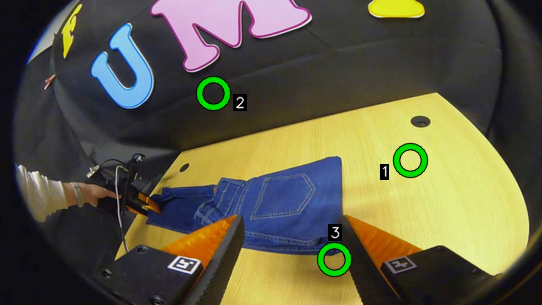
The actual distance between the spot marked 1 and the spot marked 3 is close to 26cm.
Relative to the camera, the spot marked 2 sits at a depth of 51cm.
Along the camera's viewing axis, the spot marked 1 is 30cm out.
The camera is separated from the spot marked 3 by 23cm.
